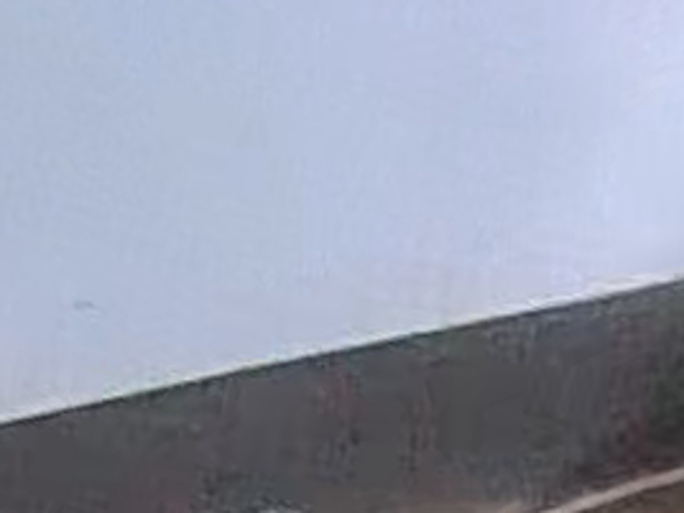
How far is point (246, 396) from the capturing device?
1658 mm

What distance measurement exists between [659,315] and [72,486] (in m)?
0.611

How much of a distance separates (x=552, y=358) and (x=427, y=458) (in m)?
0.169

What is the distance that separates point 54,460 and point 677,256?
646 millimetres

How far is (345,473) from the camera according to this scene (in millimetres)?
1735

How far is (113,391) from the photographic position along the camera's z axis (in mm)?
1461

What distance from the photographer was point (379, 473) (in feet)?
5.705

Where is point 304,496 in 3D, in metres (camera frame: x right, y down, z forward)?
(-0.039, 0.249, 1.742)

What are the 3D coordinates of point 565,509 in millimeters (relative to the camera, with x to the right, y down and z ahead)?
(236, 269, 1816)

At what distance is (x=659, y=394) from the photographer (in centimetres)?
174.5

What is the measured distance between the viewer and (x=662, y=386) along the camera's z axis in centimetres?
173.4

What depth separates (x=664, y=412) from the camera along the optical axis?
1.763 metres

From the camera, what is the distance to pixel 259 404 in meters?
1.669

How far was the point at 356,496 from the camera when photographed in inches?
69.02

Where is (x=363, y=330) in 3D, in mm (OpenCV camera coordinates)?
(19, 69, 1561)
